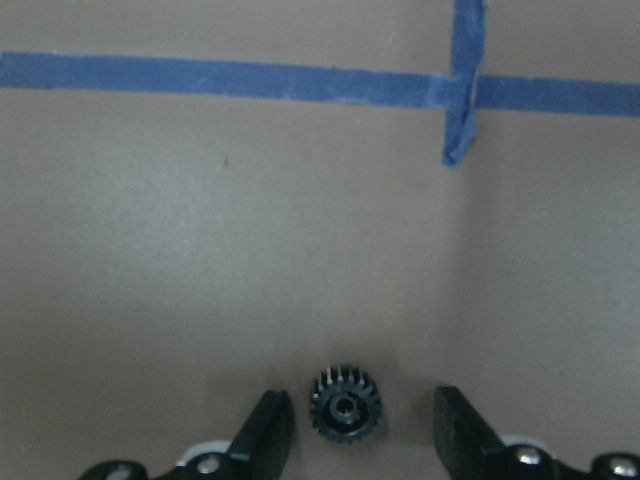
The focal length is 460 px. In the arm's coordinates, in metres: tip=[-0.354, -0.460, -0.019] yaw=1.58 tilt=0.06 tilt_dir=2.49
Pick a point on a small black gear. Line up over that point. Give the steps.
Small black gear: at (345, 410)
Spot straight below the gripper: (358, 408)
Offset right in the image ≈ -0.005 m
Offset up in the image ≈ 0.007 m
Image right, in the arm's axes = (cos(yaw), sin(yaw)) = (cos(1.58), sin(1.58)) = (-0.009, 1.000)
Image up, in the arm's axes = (-sin(yaw), cos(yaw)) = (-1.000, -0.009)
Move = offset right × image right + offset up × image up = -0.005 × (-0.009, 1.000) + 0.007 × (-1.000, -0.009) = (-0.007, -0.005) m
New position = tip + move = (-0.354, -0.460) + (-0.007, -0.005) = (-0.361, -0.465) m
Distance to move = √((-0.007)² + (-0.005)²) = 0.009 m
Already lined up (within 0.02 m)? 0.009 < 0.02, so yes
